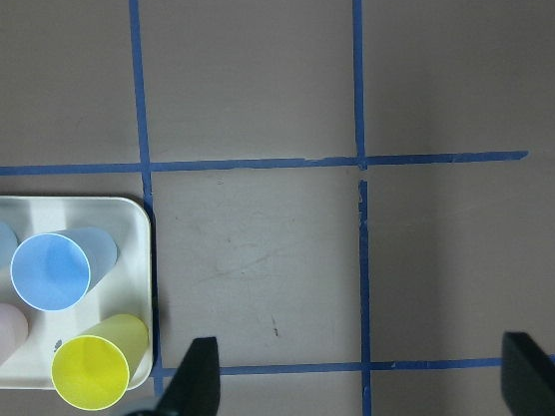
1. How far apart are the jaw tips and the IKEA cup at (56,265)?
about 43.7 centimeters
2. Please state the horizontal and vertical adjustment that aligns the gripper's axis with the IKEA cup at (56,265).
29.3 centimeters to the left and 7.1 centimeters down
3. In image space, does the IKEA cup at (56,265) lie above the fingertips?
yes
